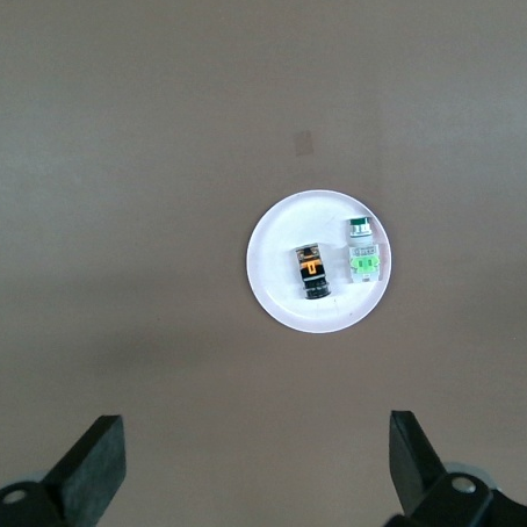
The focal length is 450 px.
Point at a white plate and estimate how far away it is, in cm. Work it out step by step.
Location: (311, 216)
Edge pixels: (247, 261), (390, 261)
Apparent size = 390 − 247 = 143 px
Physical size ≈ 18.4 cm
Depth = focal length × physical size ÷ apparent size = 450 × 18.4 ÷ 143 = 57.9 cm
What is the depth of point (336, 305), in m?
0.598
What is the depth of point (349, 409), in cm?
61.7
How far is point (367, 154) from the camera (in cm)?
57.3
